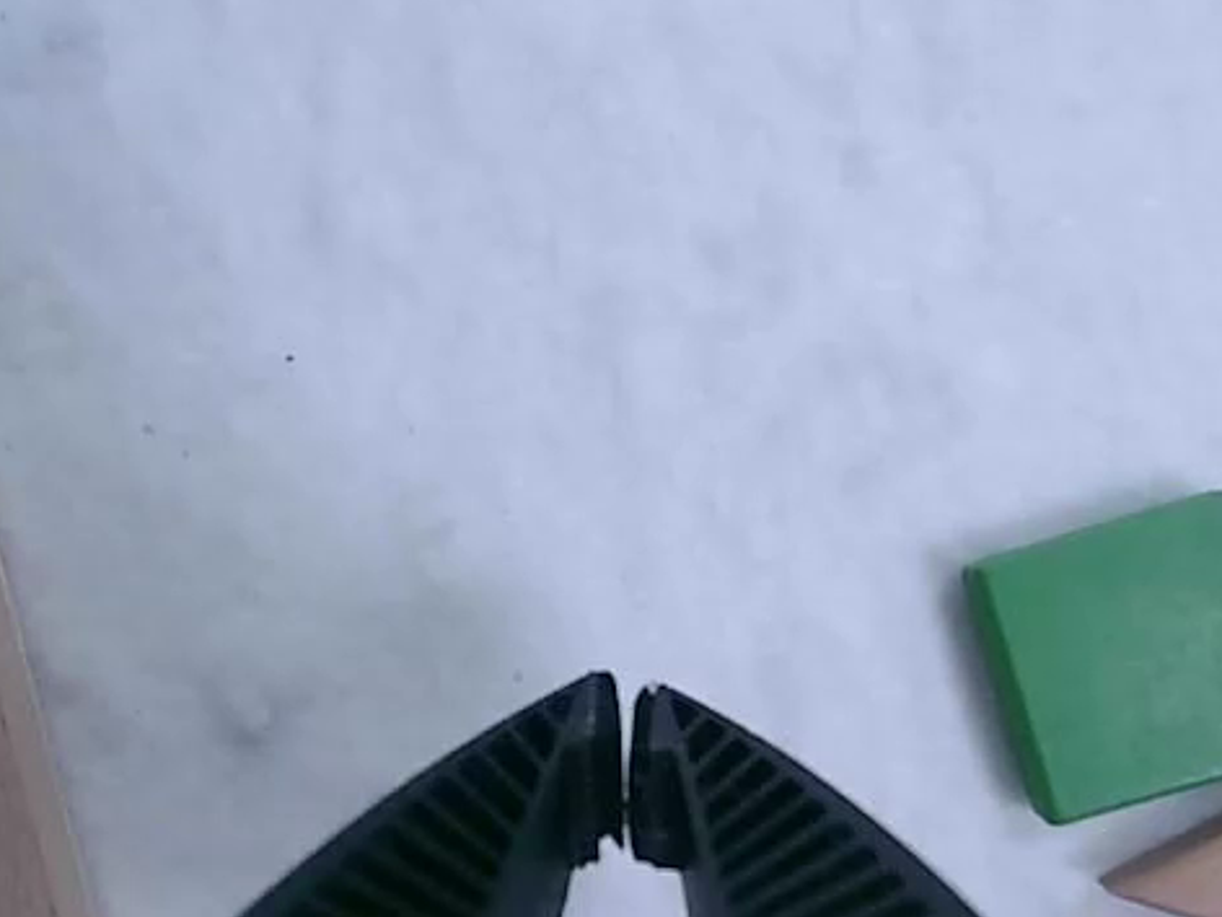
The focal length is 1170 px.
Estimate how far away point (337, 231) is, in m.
0.172
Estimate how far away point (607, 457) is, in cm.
17.1
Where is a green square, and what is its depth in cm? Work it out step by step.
Pixel: (1132, 646)
Opposite edges: (1099, 526), (1174, 787)
Apparent span = √((1174 - 1099)² + (787 - 526)²) = 272 px
True span ≈ 3.7 cm
Distance from the camera = focal length × true span / apparent span = 1170 × 3.7 / 272 = 15.9 cm
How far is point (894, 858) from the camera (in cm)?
10.0
